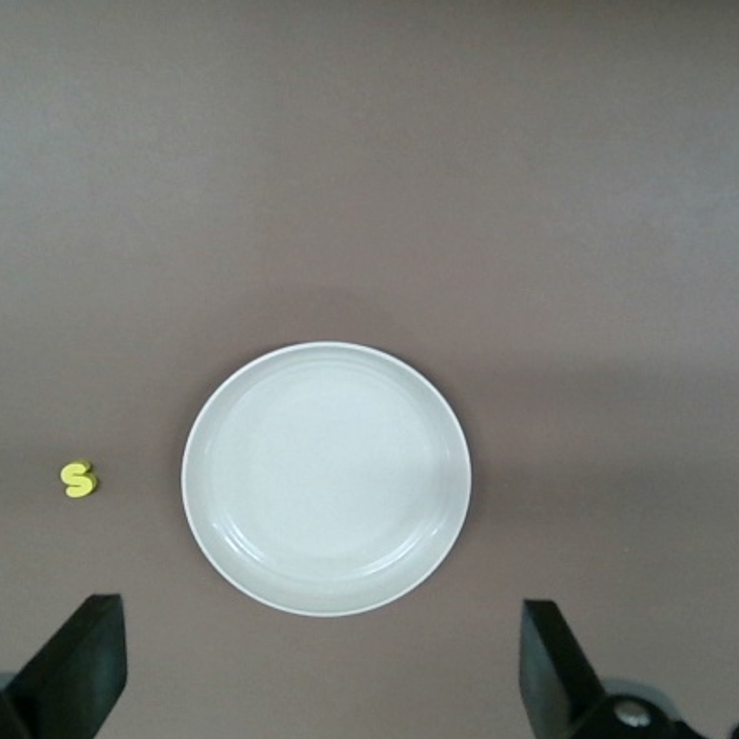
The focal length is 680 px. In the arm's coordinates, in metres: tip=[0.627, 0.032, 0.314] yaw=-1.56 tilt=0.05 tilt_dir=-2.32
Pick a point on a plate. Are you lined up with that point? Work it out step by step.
Plate: pixel (324, 475)
Where the gripper would land: (338, 390)
Gap right in the picture ≈ -0.011 m
Gap up in the picture ≈ -0.062 m
Picture right, in the arm's axes = (cos(yaw), sin(yaw)) = (cos(-1.56), sin(-1.56)) = (0.011, -1.000)
Picture up, in the arm's axes = (-sin(yaw), cos(yaw)) = (1.000, 0.011)
Move = gap right * picture right + gap up * picture up = -0.011 * (0.011, -1.000) + (-0.062) * (1.000, 0.011) = (-0.062, 0.010) m
Goal = tip + move = (0.627, 0.032) + (-0.062, 0.010) = (0.565, 0.042) m
Distance to move = sqrt((-0.062)^2 + 0.010^2) = 0.063 m
Lined up (within 0.02 m)? 0.063 >= 0.02, so no
